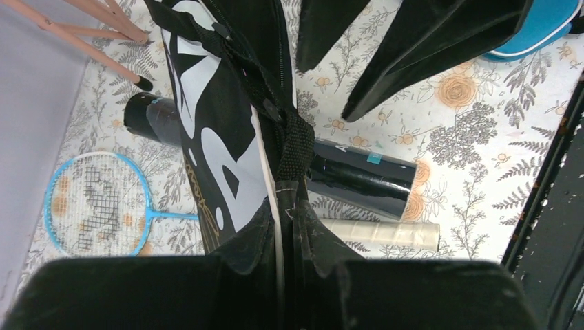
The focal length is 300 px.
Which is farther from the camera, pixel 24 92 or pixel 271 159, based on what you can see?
pixel 24 92

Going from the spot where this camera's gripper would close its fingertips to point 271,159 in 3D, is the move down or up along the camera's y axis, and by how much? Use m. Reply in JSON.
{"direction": "up", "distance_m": 0.022}

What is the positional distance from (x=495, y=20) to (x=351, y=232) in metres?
0.28

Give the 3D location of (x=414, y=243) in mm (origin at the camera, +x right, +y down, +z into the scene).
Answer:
(135, 84, 327)

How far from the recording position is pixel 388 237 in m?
0.34

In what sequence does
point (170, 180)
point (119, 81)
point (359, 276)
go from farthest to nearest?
point (119, 81) → point (170, 180) → point (359, 276)

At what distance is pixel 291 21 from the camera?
1.356ft

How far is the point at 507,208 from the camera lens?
12.80 inches

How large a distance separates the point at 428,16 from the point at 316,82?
0.32 metres

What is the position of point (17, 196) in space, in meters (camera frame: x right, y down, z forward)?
(-0.496, 0.052, 0.526)

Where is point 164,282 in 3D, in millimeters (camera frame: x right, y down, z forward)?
(-14, 12, 32)

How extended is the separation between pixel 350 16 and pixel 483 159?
0.27 m

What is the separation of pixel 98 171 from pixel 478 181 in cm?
57.9

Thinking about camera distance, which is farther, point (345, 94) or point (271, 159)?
point (345, 94)

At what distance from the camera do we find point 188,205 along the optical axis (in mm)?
452

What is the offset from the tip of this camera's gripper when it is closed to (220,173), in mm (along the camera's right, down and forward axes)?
(-46, -15, 46)

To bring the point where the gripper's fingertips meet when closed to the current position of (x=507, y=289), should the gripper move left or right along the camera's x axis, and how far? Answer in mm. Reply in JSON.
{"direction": "right", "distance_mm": 26}

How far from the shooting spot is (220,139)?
18.2cm

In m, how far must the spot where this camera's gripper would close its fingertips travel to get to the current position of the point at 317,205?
0.25

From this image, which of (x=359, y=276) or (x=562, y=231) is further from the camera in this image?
(x=562, y=231)

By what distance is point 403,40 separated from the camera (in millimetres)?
101

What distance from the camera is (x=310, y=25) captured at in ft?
0.46

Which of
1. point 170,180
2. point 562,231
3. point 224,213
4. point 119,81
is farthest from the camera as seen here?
point 119,81

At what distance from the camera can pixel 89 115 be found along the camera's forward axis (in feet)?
1.72

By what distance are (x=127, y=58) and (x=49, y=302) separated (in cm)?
57.6

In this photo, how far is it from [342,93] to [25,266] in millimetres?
664

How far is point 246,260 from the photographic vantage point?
0.239 ft
